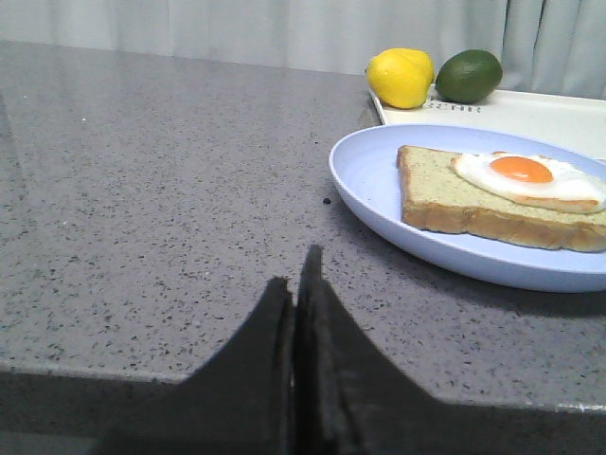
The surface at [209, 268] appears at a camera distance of 25.1 cm.
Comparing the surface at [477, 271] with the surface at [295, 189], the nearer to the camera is the surface at [477, 271].
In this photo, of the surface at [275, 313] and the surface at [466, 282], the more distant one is the surface at [466, 282].
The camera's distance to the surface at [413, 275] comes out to 26.2 cm.
